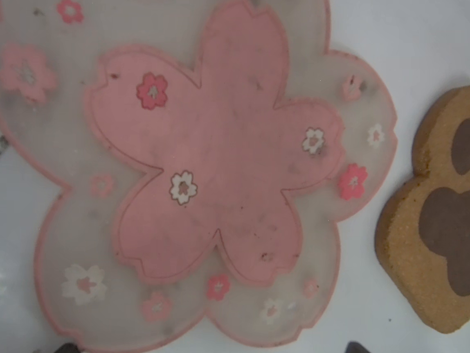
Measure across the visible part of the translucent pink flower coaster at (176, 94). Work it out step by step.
True span ≈ 14.8 cm
Opposite edges: (27, 160), (393, 154)
Apparent span = sqrt((393 - 27)^2 + (160 - 154)^2) = 366 px
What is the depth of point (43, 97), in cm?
8.4
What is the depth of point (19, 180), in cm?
8.5
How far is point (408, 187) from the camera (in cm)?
13.1
